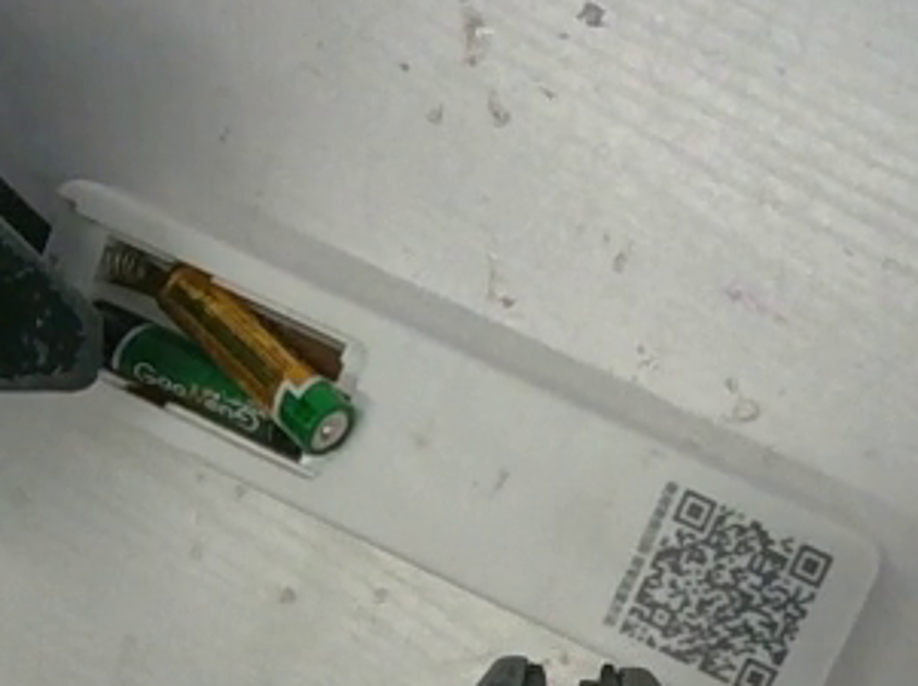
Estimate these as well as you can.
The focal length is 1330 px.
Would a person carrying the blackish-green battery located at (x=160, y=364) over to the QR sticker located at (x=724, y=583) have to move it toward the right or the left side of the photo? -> Right
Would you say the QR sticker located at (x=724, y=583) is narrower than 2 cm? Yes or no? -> No
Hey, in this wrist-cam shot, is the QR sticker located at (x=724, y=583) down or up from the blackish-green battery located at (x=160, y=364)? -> Down
